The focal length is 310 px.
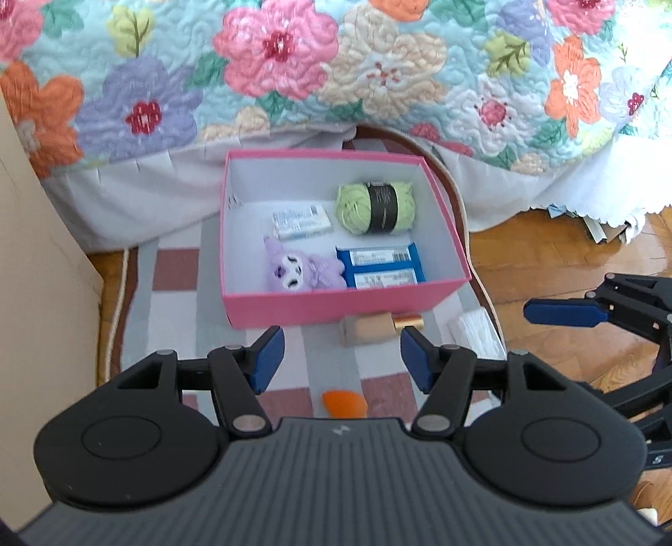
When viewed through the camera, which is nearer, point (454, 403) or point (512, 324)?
point (454, 403)

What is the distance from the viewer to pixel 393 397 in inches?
14.31

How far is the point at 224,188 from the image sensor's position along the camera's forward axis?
0.34 meters

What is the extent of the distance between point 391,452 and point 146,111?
1.296 feet

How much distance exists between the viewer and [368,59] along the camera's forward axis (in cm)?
30.6

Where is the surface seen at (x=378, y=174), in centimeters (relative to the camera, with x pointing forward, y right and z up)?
(45.3, 5.9, 12.6)

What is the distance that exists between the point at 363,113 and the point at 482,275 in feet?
1.10

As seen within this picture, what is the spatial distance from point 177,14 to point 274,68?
0.482 feet

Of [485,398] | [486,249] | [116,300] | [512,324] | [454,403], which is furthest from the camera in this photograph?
[486,249]

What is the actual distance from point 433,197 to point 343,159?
137mm

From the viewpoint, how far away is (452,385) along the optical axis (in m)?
0.07

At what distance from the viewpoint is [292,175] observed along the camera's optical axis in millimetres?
429

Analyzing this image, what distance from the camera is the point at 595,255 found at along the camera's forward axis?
2.149 feet

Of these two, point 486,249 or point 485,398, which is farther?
point 486,249

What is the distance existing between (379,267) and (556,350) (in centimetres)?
38.5

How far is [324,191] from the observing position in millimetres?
469

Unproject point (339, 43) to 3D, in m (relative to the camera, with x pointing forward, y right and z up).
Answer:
(0.289, 0.001, 0.241)

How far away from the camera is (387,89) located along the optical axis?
348mm

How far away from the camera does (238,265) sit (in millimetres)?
409

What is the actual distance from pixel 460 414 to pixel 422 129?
42.3 centimetres

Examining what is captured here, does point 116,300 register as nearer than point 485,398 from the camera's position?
Yes

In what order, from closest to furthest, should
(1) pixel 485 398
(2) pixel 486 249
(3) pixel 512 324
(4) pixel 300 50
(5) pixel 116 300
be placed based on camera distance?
(4) pixel 300 50
(5) pixel 116 300
(1) pixel 485 398
(3) pixel 512 324
(2) pixel 486 249

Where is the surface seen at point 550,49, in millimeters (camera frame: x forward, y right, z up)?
(263, 270, 269)
